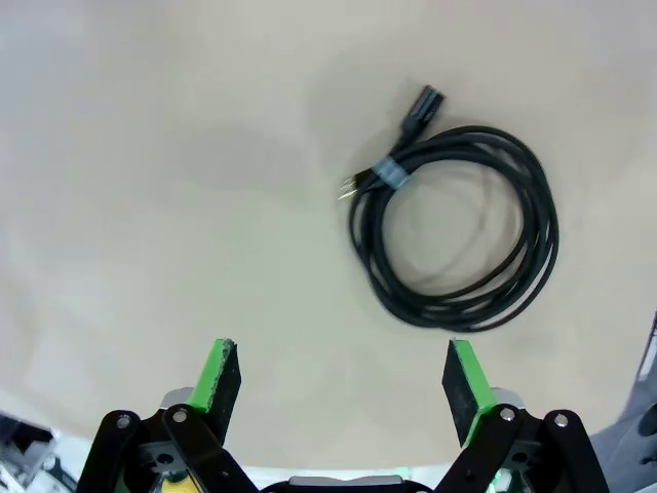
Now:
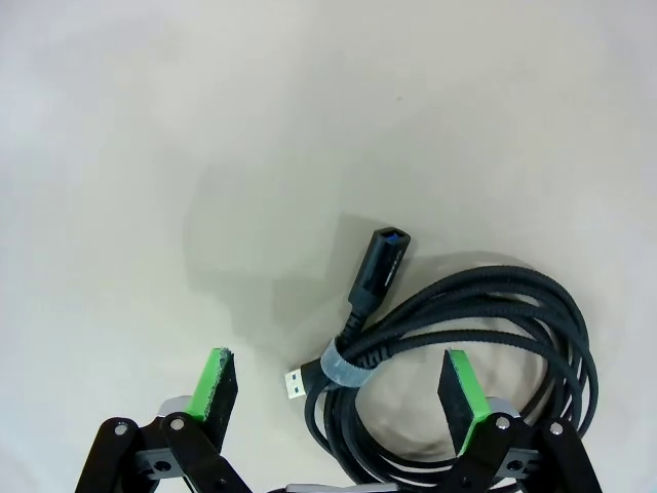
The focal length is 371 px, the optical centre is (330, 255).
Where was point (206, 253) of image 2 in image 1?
[314, 82]
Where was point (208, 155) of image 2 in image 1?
[335, 24]
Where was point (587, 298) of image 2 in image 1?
[554, 179]
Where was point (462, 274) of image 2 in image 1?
[473, 126]
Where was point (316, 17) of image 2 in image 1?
out of view
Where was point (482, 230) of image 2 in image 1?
[488, 108]
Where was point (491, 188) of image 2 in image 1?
[496, 84]
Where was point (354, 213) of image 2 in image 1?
[415, 77]
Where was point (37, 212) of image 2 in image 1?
[182, 37]
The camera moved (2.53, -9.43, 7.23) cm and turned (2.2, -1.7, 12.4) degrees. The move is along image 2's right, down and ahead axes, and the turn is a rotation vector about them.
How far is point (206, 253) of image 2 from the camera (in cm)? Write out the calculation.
In image 1: (314, 82)
Lens distortion: too large to triangulate
Depth by eye ≈ 14.7 cm
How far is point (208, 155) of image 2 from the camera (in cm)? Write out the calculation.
In image 1: (335, 24)
Lens distortion: too large to triangulate
Depth by eye ≈ 13.1 cm
